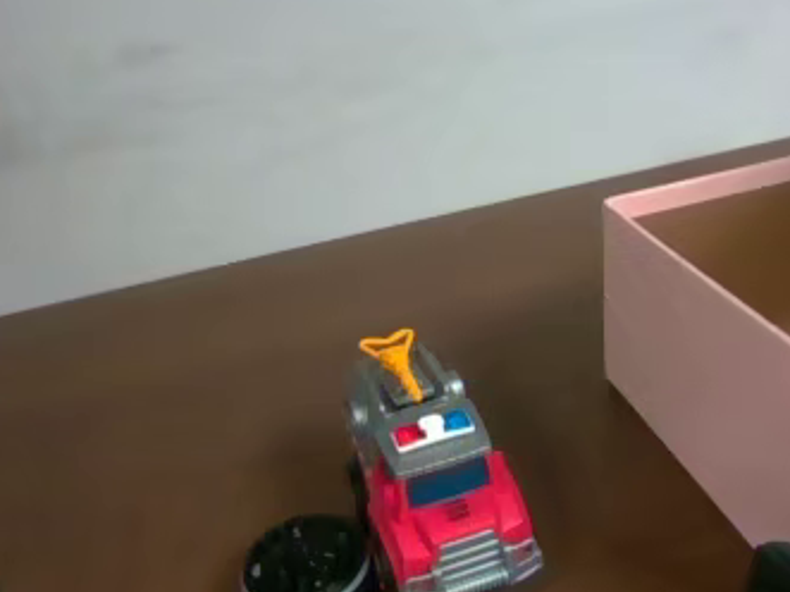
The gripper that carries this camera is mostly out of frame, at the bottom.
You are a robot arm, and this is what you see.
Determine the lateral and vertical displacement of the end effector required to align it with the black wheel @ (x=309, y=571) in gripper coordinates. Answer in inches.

It's 1.1 inches left and 6.0 inches down.

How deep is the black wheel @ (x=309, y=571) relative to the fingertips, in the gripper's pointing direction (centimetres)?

Around 15.8 centimetres forward.

